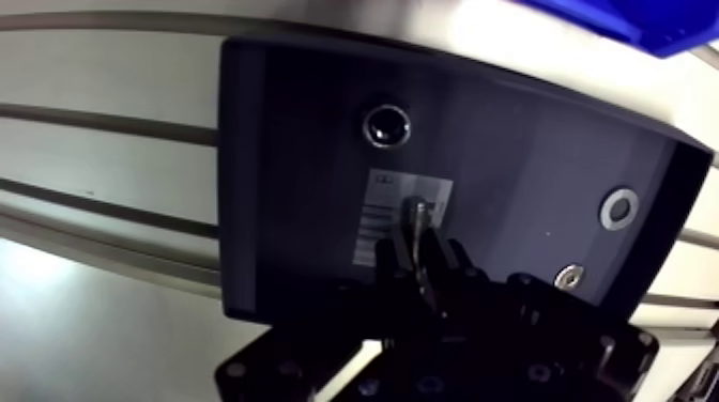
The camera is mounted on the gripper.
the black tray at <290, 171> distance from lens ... 17.2 cm
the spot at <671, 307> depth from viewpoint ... 21.2 cm
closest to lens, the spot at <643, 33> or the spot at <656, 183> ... The spot at <643, 33>
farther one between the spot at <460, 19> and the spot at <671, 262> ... The spot at <671, 262>
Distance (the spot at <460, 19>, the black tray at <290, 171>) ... 9.3 cm
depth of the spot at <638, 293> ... 17.0 cm
